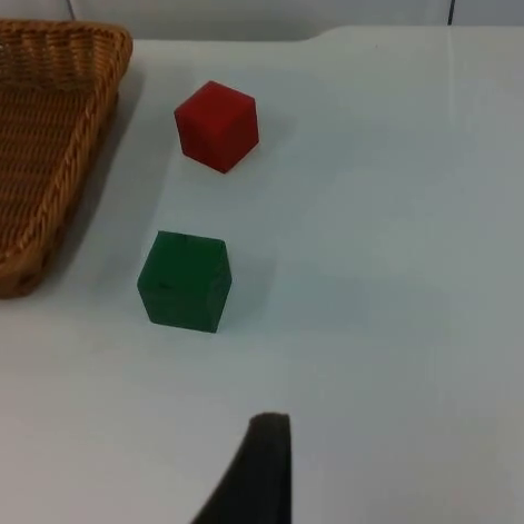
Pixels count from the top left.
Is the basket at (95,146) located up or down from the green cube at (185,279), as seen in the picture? up
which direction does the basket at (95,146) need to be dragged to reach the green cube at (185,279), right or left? right
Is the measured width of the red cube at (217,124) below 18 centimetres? yes
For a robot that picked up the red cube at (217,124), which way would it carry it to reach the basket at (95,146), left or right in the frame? left
